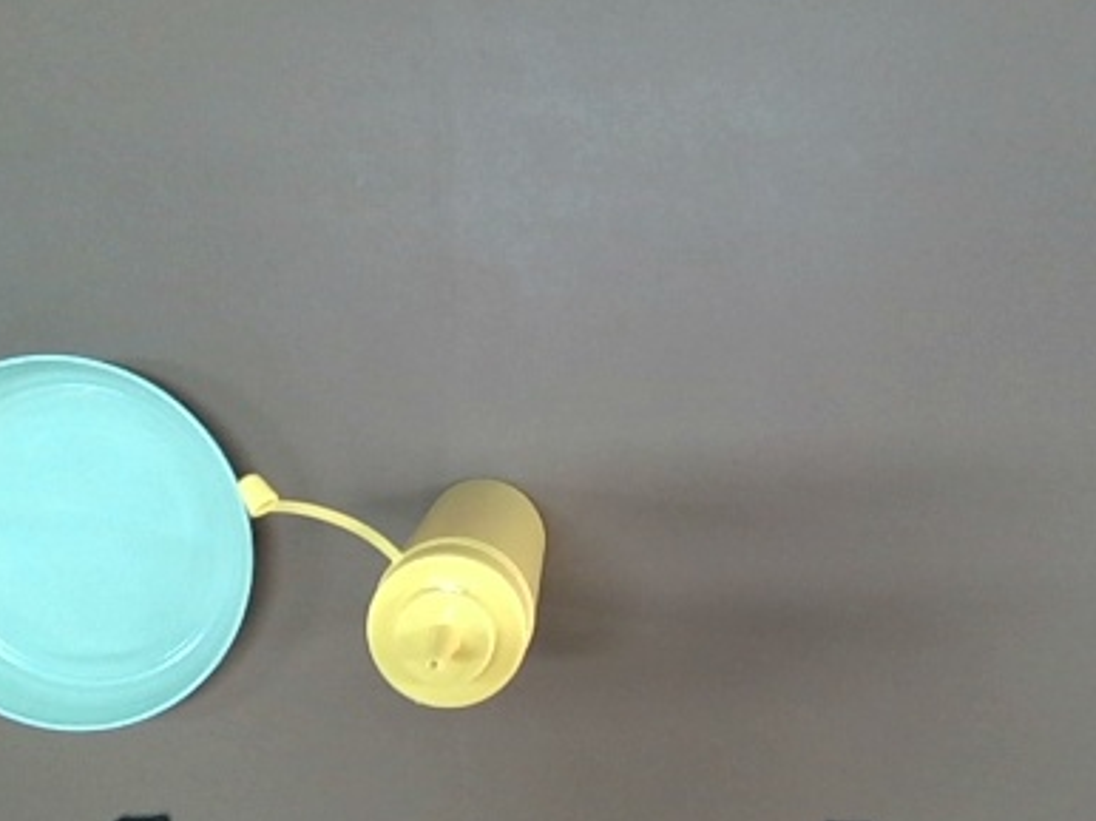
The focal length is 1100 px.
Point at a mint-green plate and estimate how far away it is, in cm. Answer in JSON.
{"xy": [58, 515], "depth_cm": 57.7}
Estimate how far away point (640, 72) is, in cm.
53.8
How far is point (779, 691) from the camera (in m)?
0.582
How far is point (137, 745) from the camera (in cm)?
60.5
